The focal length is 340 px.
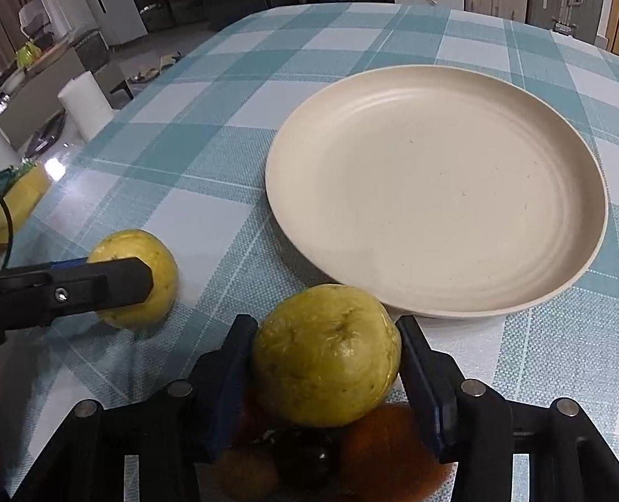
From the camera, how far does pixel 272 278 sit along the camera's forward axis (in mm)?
171

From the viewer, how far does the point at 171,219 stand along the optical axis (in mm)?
211

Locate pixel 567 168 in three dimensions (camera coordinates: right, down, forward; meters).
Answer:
(0.160, -0.051, 0.157)

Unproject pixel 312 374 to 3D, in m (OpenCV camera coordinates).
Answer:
(0.001, 0.035, 0.089)

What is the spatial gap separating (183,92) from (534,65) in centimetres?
38.2

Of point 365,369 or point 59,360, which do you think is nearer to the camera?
point 365,369

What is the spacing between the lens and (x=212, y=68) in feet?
1.13

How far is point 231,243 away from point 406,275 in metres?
0.10

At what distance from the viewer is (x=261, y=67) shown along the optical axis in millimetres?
316

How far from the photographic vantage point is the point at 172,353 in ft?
0.52

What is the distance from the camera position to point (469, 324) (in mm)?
136

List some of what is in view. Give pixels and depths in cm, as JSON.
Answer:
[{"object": "cream plate", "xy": [437, 188], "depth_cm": 17.7}, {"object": "yellow fruit", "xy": [163, 284], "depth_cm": 14.1}, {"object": "dark plum", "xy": [306, 456], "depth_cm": 10.3}]

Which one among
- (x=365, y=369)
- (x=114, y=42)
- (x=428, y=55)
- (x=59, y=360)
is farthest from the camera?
(x=114, y=42)

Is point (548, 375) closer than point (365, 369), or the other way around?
point (365, 369)

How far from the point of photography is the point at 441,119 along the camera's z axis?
0.680 ft

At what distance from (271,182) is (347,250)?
52mm

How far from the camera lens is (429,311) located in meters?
0.12

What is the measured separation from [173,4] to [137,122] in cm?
239.2
